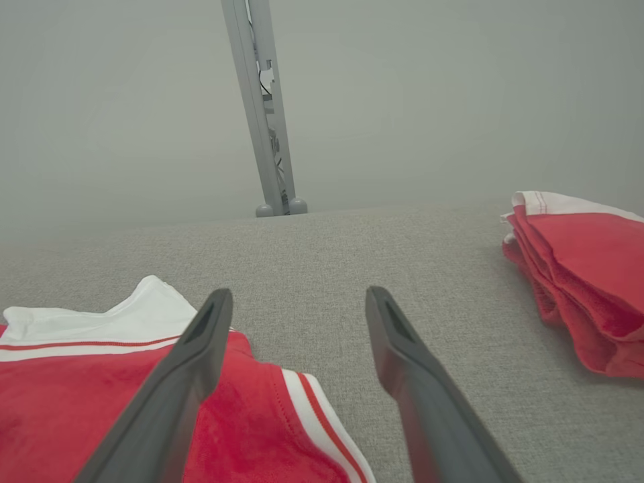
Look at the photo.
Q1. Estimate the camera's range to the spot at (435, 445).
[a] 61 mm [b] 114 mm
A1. a

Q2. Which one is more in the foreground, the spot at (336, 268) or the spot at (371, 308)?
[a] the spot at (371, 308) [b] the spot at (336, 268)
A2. a

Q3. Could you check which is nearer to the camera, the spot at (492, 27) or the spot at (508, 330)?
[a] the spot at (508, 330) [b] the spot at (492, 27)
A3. a

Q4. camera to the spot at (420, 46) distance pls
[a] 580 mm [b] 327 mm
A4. a

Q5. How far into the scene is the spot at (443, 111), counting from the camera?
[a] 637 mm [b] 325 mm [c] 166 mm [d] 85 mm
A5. a

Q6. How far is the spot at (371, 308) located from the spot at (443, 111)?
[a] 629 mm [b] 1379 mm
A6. a

